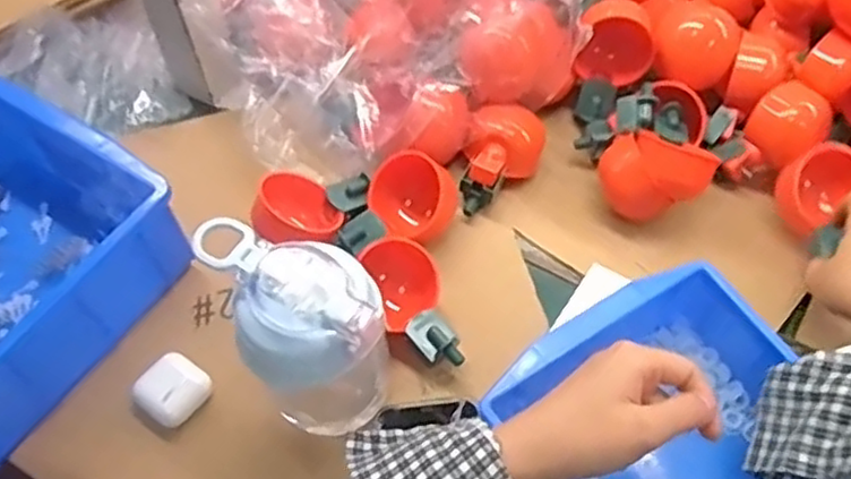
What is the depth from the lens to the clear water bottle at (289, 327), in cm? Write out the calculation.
Opposite edges: (233, 218), (333, 435)
True size across the line of sight ≈ 14.4 cm
Size in pixels = √((333 - 233)² + (435 - 218)²) = 239 px
Focal length ≈ 750 px
Distance from the camera = focal length × true size / size in pixels = 750 × 14.4 / 239 = 45.2 cm
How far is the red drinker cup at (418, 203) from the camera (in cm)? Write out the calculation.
Opposite edges: (413, 150), (413, 241)
True size across the line of sight ≈ 6.6 cm
Size in pixels = 241 - 150 = 91 px
Distance from the camera = focal length × true size / size in pixels = 750 × 6.6 / 91 = 54.4 cm
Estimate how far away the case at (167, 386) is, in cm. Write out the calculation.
Opposite edges: (196, 365), (147, 417)
True size across the line of sight ≈ 4.8 cm
Size in pixels = √((196 - 147)² + (417 - 365)²) = 71 px
Distance from the camera = focal length × true size / size in pixels = 750 × 4.8 / 71 = 50.7 cm
